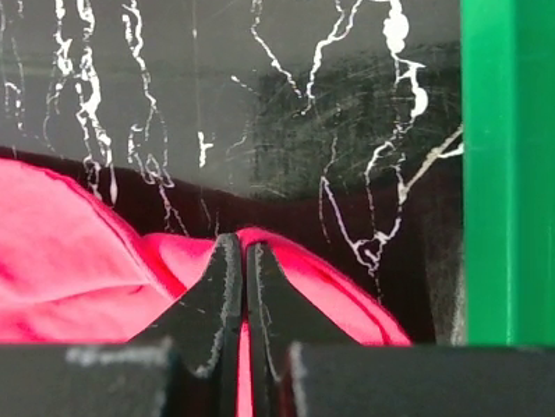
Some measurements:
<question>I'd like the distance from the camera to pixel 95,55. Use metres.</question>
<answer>0.279 metres.</answer>
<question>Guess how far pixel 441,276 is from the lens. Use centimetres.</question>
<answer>19.5 centimetres.</answer>
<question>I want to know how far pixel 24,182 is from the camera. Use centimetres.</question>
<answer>29.5 centimetres.</answer>
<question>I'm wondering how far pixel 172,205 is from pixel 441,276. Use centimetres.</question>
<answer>13.1 centimetres.</answer>
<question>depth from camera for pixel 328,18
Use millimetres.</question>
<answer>203 millimetres.</answer>
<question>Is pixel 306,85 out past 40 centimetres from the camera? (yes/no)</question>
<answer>No.</answer>
